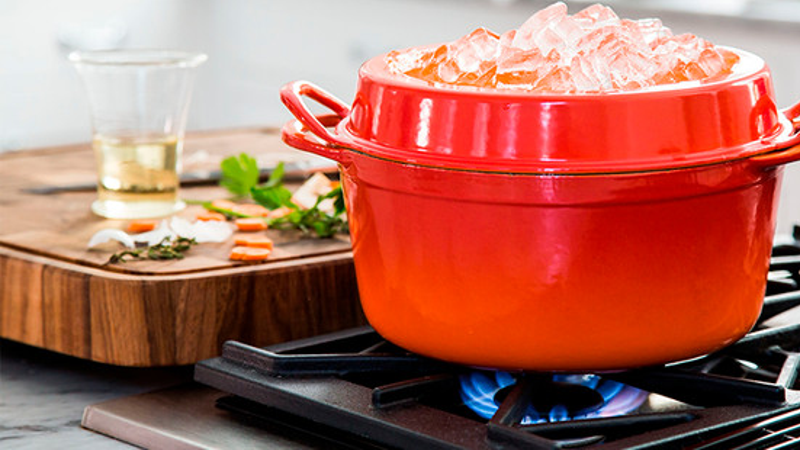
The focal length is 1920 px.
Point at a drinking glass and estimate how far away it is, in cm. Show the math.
Pixel: (138, 127)
Endpoints: (137, 217), (138, 50)
Span in pixels = √((138 - 137)² + (217 - 50)²) = 167 px
Real span ≈ 12.7 cm
Distance = focal length × real span / span in pixels = 1920 × 12.7 / 167 = 146.0 cm
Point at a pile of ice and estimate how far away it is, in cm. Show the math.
Pixel: (568, 55)
Endpoints: (388, 61), (736, 55)
Span in pixels = √((736 - 388)² + (61 - 55)²) = 348 px
Real span ≈ 20.5 cm
Distance = focal length × real span / span in pixels = 1920 × 20.5 / 348 = 113.1 cm
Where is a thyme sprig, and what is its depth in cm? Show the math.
Pixel: (156, 251)
Endpoints: (108, 260), (196, 243)
Span in pixels = √((196 - 108)² + (260 - 243)²) = 90 px
Real span ≈ 6.2 cm
Distance = focal length × real span / span in pixels = 1920 × 6.2 / 90 = 132.3 cm
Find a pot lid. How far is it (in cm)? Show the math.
Pixel: (564, 124)
Endpoints: (337, 128), (790, 124)
Span in pixels = √((790 - 337)² + (128 - 124)²) = 453 px
Real span ≈ 25.4 cm
Distance = focal length × real span / span in pixels = 1920 × 25.4 / 453 = 107.7 cm
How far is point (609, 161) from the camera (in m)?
1.06
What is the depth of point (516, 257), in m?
1.08
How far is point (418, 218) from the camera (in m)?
1.10
